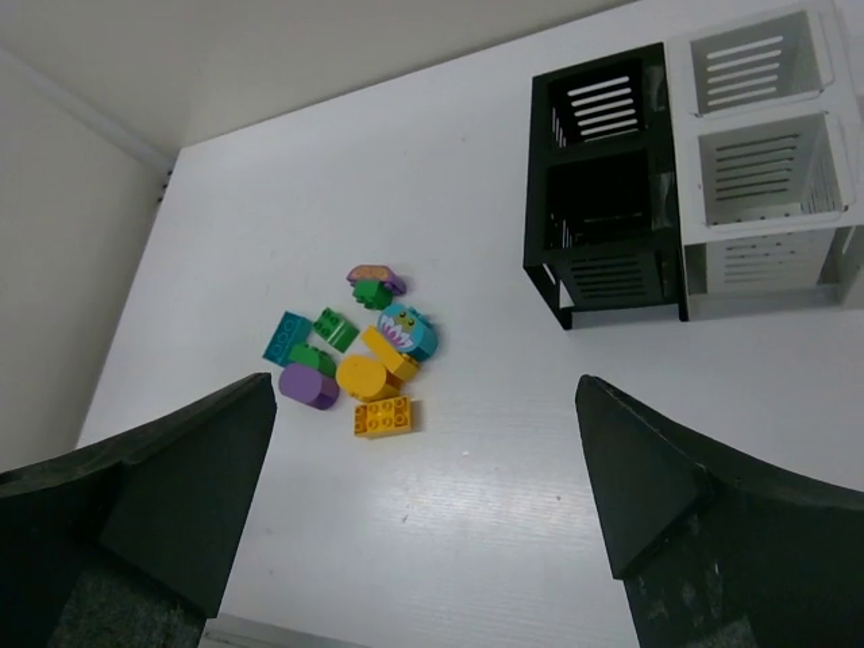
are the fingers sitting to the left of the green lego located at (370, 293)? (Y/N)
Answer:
N
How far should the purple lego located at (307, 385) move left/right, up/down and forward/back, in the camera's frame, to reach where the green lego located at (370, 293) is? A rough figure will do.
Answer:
right 0.07m, then up 0.10m, then forward 0.01m
